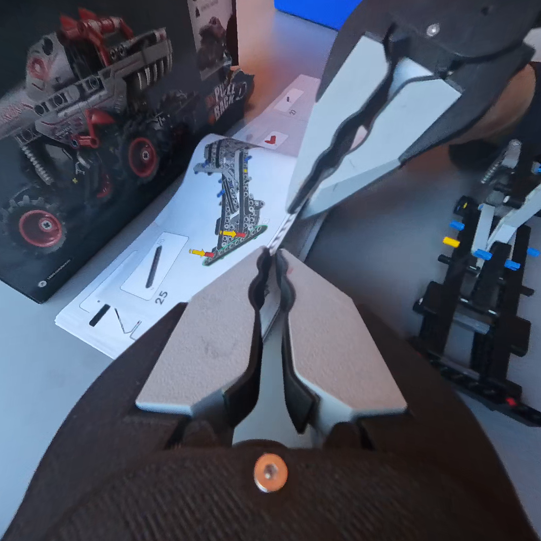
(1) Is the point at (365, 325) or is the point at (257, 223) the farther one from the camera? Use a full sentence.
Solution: Seen from the camera, of the point at (365, 325) and the point at (257, 223) the further one is the point at (257, 223).
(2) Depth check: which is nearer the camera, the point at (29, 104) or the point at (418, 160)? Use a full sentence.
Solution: Of the point at (29, 104) and the point at (418, 160), the one in front from the camera's view is the point at (29, 104).
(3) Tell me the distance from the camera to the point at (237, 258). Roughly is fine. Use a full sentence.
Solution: Seen from the camera, the point at (237, 258) lies at a depth of 20 cm.
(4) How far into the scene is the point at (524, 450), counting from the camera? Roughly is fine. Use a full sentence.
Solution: Judging by eye, the point at (524, 450) is 15 cm from the camera.
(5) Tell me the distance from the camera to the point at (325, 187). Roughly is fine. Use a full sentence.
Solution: The distance from the camera to the point at (325, 187) is 16 cm.
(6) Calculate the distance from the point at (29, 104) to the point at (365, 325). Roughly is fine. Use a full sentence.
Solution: The distance of the point at (29, 104) from the point at (365, 325) is about 19 cm.
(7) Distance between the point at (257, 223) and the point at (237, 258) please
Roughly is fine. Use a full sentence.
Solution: A straight line from the point at (257, 223) to the point at (237, 258) would be 3 cm long.
